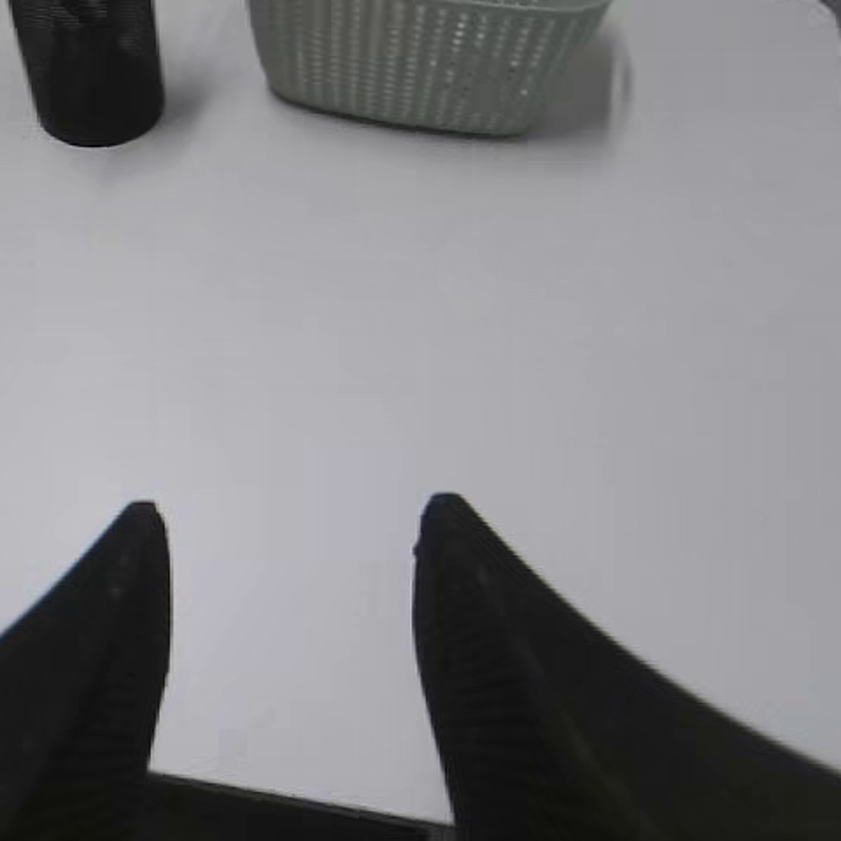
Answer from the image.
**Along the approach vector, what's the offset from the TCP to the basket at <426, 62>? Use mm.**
About 384 mm.

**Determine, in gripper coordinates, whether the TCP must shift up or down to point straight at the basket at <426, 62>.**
Up.

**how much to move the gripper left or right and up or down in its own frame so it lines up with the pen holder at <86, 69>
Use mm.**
103 mm to the left, 38 mm up.

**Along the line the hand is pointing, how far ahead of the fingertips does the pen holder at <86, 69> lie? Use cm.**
About 38.5 cm.

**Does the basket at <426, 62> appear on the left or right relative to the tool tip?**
Right.

